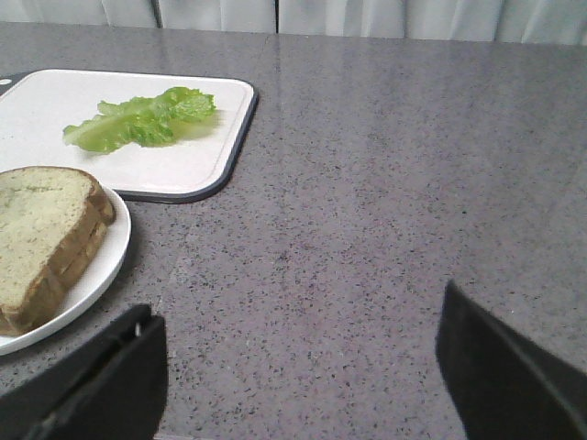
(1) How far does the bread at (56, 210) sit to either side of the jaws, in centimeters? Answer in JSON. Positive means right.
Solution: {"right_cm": -18.2}
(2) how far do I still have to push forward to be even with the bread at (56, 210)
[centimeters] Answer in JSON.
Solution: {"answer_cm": 22.3}
